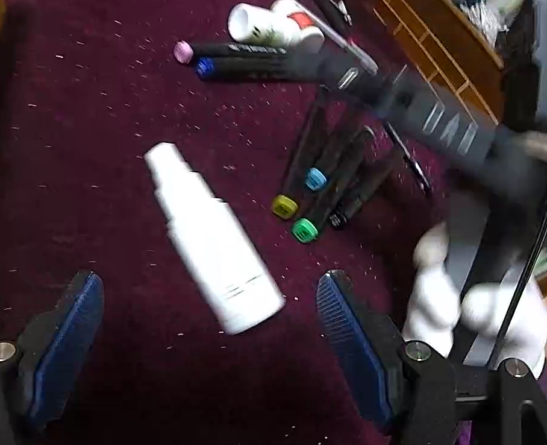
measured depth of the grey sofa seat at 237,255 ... No grey sofa seat in this image.
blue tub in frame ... No.
greater camera distance (the spot at 152,241, the spot at 34,363) ... The spot at 152,241.
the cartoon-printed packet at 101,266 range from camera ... Not in view.
the white bottle at 214,245 depth ... 17.2 cm.
the spot at 377,278 distance from lens ... 25.0 cm.
